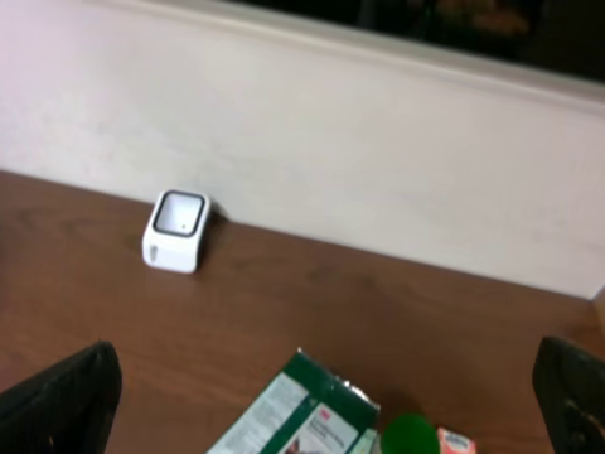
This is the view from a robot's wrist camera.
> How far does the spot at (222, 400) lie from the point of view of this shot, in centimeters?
55.5 cm
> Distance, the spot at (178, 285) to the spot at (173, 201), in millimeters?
144 mm
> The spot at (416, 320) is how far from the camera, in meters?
0.695 m
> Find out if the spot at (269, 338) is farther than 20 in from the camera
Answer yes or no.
yes
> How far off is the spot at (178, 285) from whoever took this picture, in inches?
26.9 in
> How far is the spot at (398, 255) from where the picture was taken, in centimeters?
80.1 cm
